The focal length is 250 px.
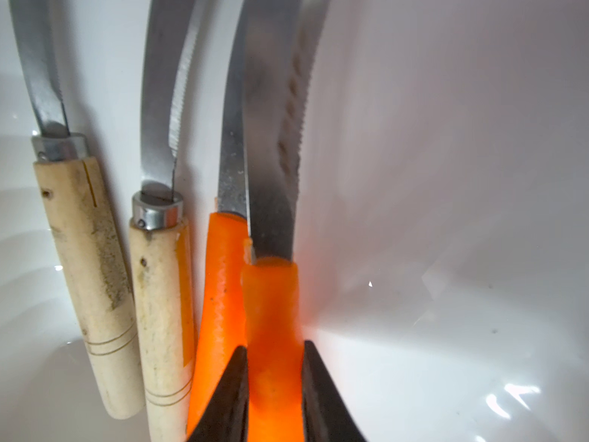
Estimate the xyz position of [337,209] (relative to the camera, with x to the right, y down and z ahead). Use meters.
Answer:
(0.014, -0.004, 0.087)

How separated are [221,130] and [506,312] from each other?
108mm

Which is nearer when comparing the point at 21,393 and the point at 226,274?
the point at 226,274

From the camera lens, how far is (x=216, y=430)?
60 millimetres

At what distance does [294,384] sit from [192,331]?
1.89 inches

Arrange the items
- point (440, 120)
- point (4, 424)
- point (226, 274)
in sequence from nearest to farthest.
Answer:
point (440, 120) → point (226, 274) → point (4, 424)

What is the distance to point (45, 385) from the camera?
14.0 cm

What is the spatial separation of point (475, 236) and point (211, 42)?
0.096 m

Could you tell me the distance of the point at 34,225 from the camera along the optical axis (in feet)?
0.367

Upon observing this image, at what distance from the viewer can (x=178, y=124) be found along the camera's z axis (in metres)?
0.082

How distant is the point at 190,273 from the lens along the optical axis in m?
0.103

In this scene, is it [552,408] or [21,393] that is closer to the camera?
[552,408]

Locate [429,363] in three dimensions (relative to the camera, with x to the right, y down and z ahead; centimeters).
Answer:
(5.1, 5.0, 10.1)

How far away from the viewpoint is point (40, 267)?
121 millimetres

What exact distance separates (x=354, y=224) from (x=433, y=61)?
4.6cm

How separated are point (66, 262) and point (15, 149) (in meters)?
0.048

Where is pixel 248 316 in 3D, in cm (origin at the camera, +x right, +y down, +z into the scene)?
(-1.5, 2.8, 8.0)

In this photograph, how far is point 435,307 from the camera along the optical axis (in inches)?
3.63

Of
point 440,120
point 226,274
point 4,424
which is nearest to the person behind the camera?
point 440,120

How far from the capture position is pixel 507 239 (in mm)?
78

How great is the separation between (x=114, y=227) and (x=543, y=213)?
154 millimetres

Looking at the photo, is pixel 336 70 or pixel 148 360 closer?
pixel 336 70

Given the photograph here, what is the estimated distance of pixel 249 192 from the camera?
0.070 m
